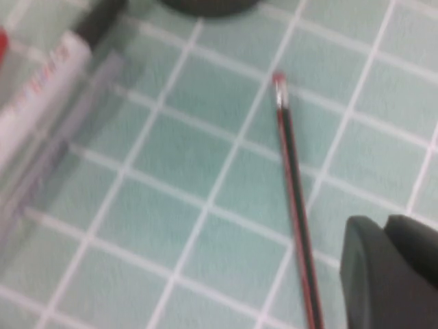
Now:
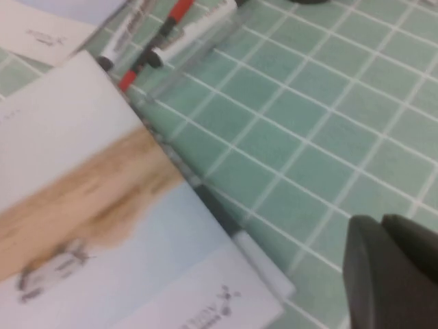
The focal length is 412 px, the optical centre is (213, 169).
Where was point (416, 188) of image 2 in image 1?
out of view
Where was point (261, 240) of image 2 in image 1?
out of view
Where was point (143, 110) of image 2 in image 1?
out of view
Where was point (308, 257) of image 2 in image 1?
out of view
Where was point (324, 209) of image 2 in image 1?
out of view
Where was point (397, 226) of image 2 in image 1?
on the gripper
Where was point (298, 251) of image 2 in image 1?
out of view
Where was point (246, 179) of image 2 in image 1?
out of view
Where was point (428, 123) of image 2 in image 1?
out of view
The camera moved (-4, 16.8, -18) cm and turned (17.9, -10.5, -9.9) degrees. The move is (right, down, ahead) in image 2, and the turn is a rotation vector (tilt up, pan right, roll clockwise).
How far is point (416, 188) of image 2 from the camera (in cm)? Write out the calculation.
In image 1: out of view, so can't triangulate
Depth ≈ 32.1 cm
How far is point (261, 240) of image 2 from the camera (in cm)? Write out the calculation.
In image 1: out of view, so can't triangulate
Depth ≈ 30.6 cm
